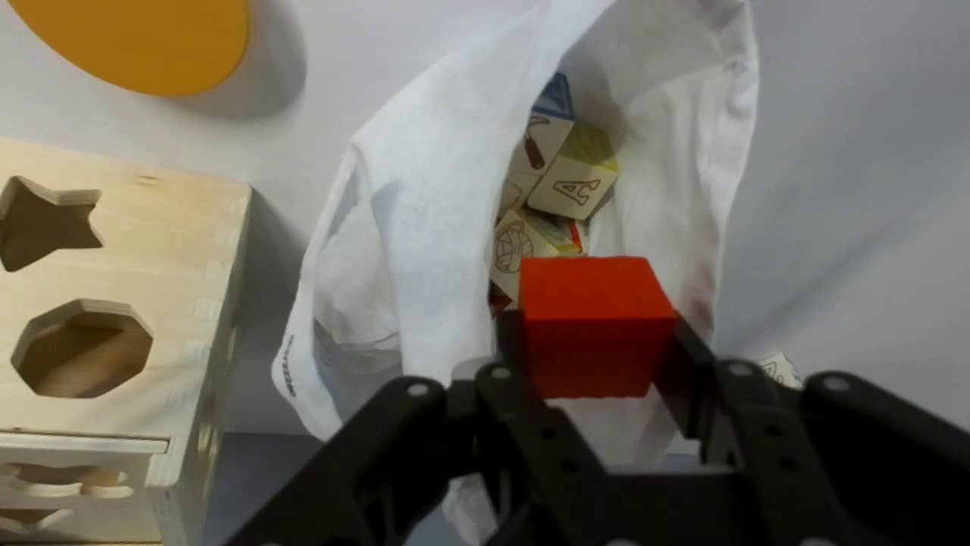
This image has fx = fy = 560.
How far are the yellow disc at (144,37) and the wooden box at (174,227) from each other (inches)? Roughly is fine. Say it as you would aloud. three inches
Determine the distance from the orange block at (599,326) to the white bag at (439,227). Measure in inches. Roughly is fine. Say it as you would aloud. two inches
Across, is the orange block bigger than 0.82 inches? yes
